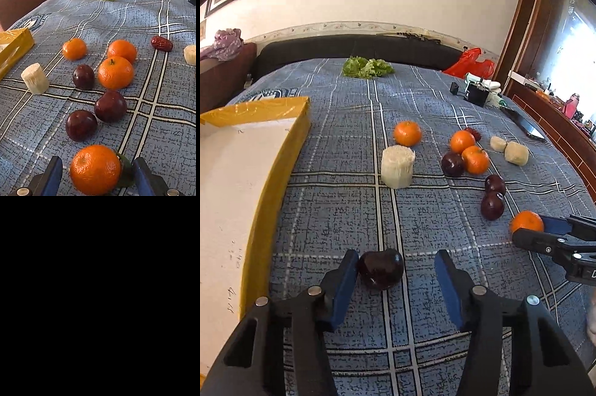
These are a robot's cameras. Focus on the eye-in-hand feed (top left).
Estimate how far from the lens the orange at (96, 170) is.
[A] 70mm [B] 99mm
[B]
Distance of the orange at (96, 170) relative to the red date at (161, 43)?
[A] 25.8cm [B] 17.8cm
[B]
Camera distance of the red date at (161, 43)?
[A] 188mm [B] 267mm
[A]
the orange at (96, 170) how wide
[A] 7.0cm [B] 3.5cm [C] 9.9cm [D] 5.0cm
[B]
